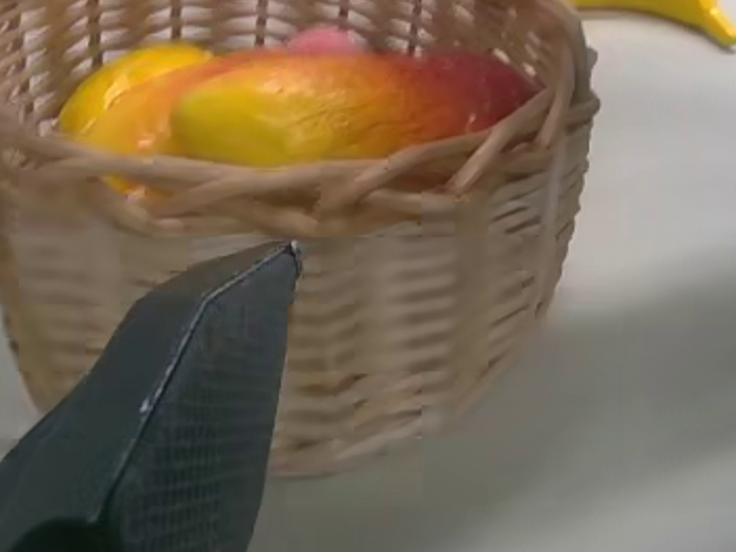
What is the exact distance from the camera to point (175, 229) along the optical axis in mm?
177

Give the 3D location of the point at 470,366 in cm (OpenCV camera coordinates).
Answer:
(2.8, 2.4, 22.6)

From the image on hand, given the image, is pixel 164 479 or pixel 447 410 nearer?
pixel 164 479

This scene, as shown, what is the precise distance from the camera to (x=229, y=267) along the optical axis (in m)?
0.090

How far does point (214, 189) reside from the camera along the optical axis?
17.3 cm

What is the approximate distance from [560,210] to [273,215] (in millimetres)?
85

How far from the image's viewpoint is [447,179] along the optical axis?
0.184 m

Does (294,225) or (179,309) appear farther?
(294,225)

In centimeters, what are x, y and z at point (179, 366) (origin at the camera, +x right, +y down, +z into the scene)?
(-1.5, 0.7, 7.0)

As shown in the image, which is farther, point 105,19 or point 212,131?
point 105,19

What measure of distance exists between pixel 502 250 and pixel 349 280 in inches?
1.62

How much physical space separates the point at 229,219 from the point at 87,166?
30 mm

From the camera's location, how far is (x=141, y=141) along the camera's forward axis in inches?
8.30

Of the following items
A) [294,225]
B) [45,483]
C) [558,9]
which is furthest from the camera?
[558,9]

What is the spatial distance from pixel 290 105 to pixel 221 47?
0.522 ft

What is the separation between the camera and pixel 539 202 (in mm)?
204

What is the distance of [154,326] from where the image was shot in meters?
0.076

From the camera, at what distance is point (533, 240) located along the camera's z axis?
0.700 feet

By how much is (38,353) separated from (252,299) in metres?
0.150

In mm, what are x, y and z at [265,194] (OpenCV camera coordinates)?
(-21, -17, 174)

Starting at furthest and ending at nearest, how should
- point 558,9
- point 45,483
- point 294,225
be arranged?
point 558,9
point 294,225
point 45,483

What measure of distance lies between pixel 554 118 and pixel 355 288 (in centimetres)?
6.3

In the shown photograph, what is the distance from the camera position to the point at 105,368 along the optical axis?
0.234 ft
